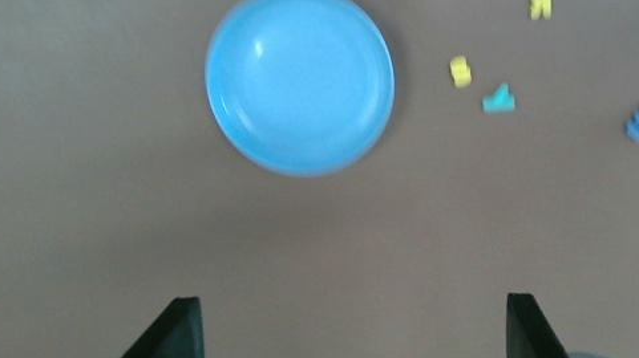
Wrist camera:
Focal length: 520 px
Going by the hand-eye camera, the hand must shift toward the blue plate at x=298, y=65 up.
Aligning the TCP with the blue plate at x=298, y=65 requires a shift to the left.
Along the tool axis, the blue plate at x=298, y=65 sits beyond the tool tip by four hundred one millimetres.
